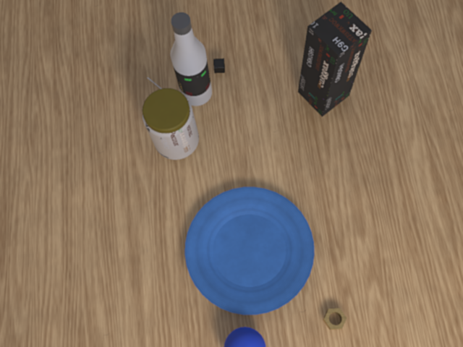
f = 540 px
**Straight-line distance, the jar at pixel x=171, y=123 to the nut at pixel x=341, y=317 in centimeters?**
42.0

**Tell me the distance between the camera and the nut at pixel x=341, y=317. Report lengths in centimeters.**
87.7

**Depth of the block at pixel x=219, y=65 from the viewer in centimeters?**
103.7

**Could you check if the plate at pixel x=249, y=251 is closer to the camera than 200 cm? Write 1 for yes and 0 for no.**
1

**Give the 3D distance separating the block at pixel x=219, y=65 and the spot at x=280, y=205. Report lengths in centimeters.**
29.9

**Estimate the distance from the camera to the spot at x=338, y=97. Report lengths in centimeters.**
98.7

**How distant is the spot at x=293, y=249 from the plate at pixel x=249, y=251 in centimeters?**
7.4

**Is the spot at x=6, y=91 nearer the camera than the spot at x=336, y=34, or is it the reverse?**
spot at x=336, y=34

